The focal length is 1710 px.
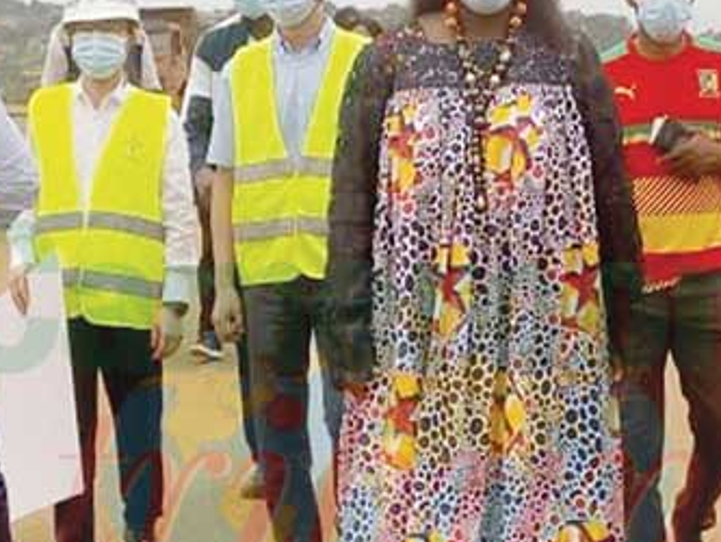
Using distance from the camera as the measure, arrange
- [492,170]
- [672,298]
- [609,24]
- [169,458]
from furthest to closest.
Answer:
1. [169,458]
2. [609,24]
3. [672,298]
4. [492,170]

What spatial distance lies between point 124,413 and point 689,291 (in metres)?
2.02

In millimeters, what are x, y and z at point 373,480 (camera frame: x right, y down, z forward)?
(31, 494, 4033)

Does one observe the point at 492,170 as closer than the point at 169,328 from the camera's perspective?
Yes

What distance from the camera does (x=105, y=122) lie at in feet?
18.8

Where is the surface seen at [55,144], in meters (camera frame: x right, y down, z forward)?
(-1.02, -0.42, 5.77)

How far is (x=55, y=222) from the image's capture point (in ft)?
18.8

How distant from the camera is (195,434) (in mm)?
8201

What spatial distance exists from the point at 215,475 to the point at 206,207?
68.0 inches

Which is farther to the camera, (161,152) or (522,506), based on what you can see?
(161,152)

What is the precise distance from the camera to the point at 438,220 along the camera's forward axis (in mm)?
3951

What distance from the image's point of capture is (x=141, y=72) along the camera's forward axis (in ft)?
23.5

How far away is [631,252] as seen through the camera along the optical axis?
4074mm

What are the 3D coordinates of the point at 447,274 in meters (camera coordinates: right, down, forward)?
(0.20, 0.01, 3.95)

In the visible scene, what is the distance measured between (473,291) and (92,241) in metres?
2.04

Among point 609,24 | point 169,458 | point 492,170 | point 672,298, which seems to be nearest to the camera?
point 492,170

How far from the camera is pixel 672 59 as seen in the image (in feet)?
16.6

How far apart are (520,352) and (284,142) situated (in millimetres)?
1656

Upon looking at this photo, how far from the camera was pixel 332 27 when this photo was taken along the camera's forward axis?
5.57m

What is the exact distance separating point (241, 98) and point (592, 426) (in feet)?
6.23

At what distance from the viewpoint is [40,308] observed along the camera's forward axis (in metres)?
5.70

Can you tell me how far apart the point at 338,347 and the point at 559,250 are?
1.88 feet
